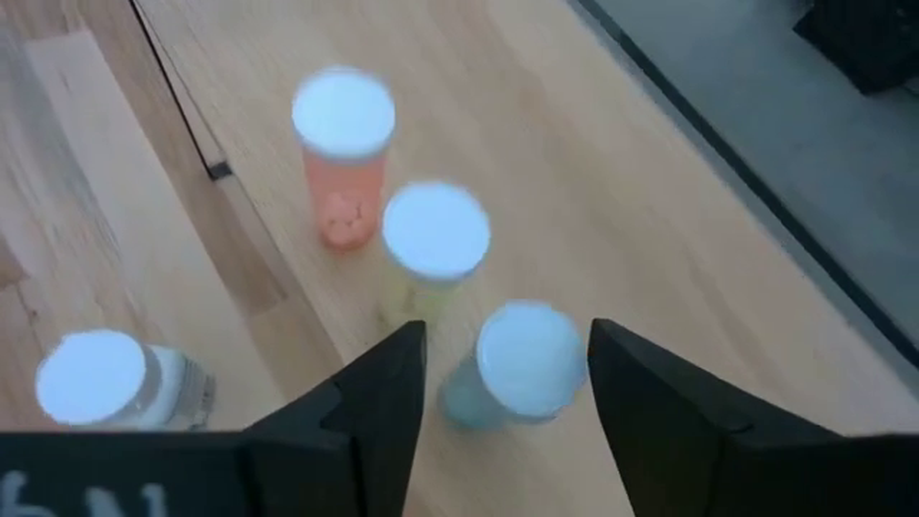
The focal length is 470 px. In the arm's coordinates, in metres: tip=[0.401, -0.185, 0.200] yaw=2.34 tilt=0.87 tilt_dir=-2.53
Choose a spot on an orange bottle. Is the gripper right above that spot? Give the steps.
Orange bottle: pixel (342, 162)
Where the gripper would land: (516, 344)
Error right in the picture ≈ -0.046 m
Error up in the picture ≈ 0.046 m
Picture right, in the arm's axes = (cos(yaw), sin(yaw)) = (cos(2.34), sin(2.34)) = (-0.696, 0.718)
Picture up, in the arm's axes = (-sin(yaw), cos(yaw)) = (-0.718, -0.696)
Move = error right × picture right + error up × picture up = -0.046 × (-0.696, 0.718) + 0.046 × (-0.718, -0.696) = (-0.001, -0.065) m
Target = tip + move = (0.401, -0.185) + (-0.001, -0.065) = (0.400, -0.250) m
Length of the move = √((-0.001)² + (-0.065)²) = 0.065 m
Lined up (within 0.02 m)? 0.065 ≥ 0.02, so no
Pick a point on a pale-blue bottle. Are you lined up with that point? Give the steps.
Pale-blue bottle: pixel (524, 364)
Where the gripper would land: (516, 344)
Error right in the picture ≈ -0.001 m
Error up in the picture ≈ -0.006 m
Picture right, in the arm's axes = (cos(yaw), sin(yaw)) = (cos(2.34), sin(2.34)) = (-0.696, 0.718)
Picture up, in the arm's axes = (-sin(yaw), cos(yaw)) = (-0.718, -0.696)
Move = error right × picture right + error up × picture up = -0.001 × (-0.696, 0.718) + (-0.006) × (-0.718, -0.696) = (0.005, 0.003) m
Target = tip + move = (0.401, -0.185) + (0.005, 0.003) = (0.406, -0.182) m
Length of the move = √(0.005² + 0.003²) = 0.006 m
Lined up (within 0.02 m)? 0.006 < 0.02, so yes
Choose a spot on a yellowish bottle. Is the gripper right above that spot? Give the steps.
Yellowish bottle: pixel (430, 247)
Where the gripper would land: (516, 344)
Error right in the picture ≈ -0.022 m
Error up in the picture ≈ 0.022 m
Picture right, in the arm's axes = (cos(yaw), sin(yaw)) = (cos(2.34), sin(2.34)) = (-0.696, 0.718)
Picture up, in the arm's axes = (-sin(yaw), cos(yaw)) = (-0.718, -0.696)
Move = error right × picture right + error up × picture up = -0.022 × (-0.696, 0.718) + 0.022 × (-0.718, -0.696) = (0.000, -0.031) m
Target = tip + move = (0.401, -0.185) + (0.000, -0.031) = (0.401, -0.216) m
Length of the move = √(0.000² + (-0.031)²) = 0.031 m
Lined up (within 0.02 m)? 0.031 ≥ 0.02, so no
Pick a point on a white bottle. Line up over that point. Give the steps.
White bottle: pixel (106, 381)
Where the gripper would land: (516, 344)
Error right in the picture ≈ -0.144 m
Error up in the picture ≈ 0.013 m (measured parallel to the ground, though from here the point appears below the landing spot)
Picture right, in the arm's axes = (cos(yaw), sin(yaw)) = (cos(2.34), sin(2.34)) = (-0.696, 0.718)
Picture up, in the arm's axes = (-sin(yaw), cos(yaw)) = (-0.718, -0.696)
Move = error right × picture right + error up × picture up = -0.144 × (-0.696, 0.718) + 0.013 × (-0.718, -0.696) = (0.091, -0.112) m
Target = tip + move = (0.401, -0.185) + (0.091, -0.112) = (0.492, -0.297) m
Length of the move = √(0.091² + (-0.112)²) = 0.144 m
Already lined up (within 0.02 m)? 0.144 ≥ 0.02, so no
